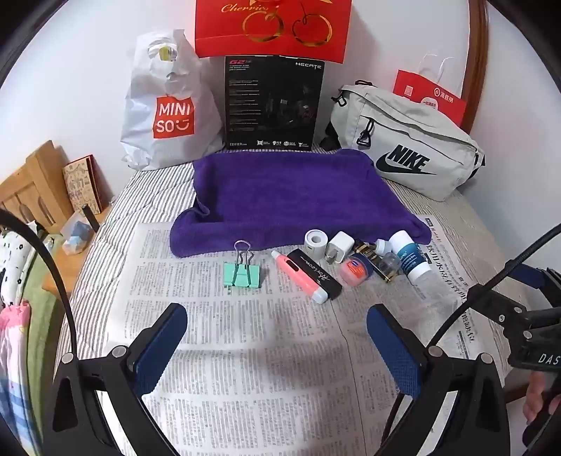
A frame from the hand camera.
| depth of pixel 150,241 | 27 cm |
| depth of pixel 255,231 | 27 cm |
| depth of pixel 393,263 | 26 cm |
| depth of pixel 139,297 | 22 cm |
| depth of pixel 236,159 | 39 cm |
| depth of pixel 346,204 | 35 cm |
